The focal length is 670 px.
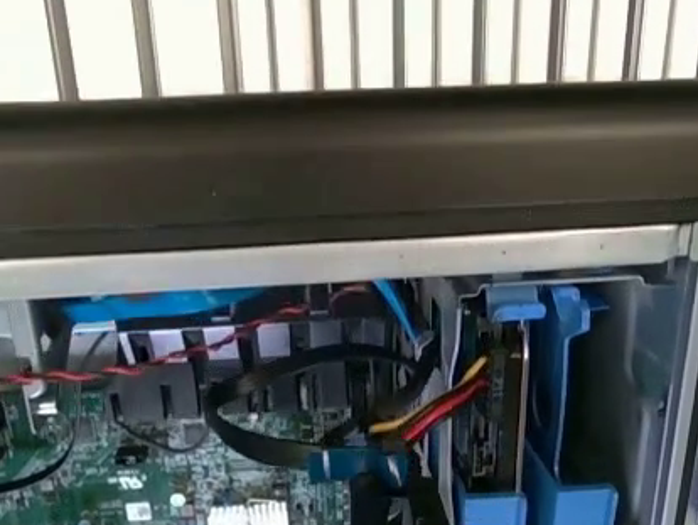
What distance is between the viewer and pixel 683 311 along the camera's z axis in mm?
203

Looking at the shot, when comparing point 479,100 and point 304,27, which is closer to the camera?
point 479,100

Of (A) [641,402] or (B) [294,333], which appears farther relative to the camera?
(B) [294,333]

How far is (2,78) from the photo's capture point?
1.060 ft

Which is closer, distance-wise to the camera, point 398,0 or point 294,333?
point 294,333

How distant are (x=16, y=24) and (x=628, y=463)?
330 millimetres

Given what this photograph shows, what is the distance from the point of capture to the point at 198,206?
0.569ft

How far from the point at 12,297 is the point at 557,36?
0.285 meters

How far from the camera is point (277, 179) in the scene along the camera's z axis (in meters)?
0.174

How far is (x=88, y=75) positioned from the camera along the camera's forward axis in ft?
1.073

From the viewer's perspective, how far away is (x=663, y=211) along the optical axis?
18.7 cm

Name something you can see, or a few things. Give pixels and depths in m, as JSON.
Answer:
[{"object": "disk", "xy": [506, 407], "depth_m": 0.217}]

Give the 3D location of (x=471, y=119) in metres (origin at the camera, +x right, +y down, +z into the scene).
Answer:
(0.032, -0.037, 0.177)

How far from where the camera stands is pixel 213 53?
33.1cm

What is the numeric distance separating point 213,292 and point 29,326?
5.3 centimetres

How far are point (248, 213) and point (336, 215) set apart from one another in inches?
0.91

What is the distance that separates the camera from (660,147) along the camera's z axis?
0.594ft

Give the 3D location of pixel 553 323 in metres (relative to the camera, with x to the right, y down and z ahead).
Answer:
(0.075, 0.022, 0.242)
